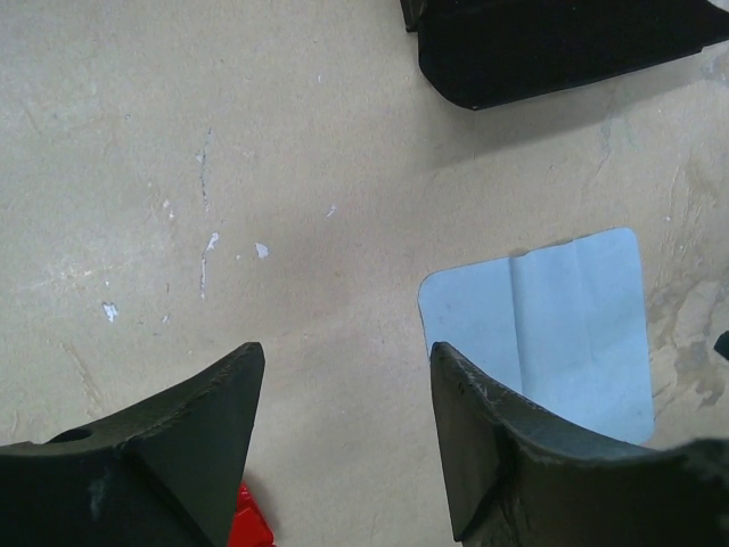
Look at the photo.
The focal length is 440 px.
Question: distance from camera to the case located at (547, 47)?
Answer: Around 19 cm.

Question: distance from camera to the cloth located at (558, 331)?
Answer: Around 24 cm.

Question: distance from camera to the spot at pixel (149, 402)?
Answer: Around 9 cm.

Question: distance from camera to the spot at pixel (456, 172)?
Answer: Around 22 cm.

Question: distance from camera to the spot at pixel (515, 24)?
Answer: Around 20 cm.

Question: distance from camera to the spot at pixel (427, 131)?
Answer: Around 21 cm.

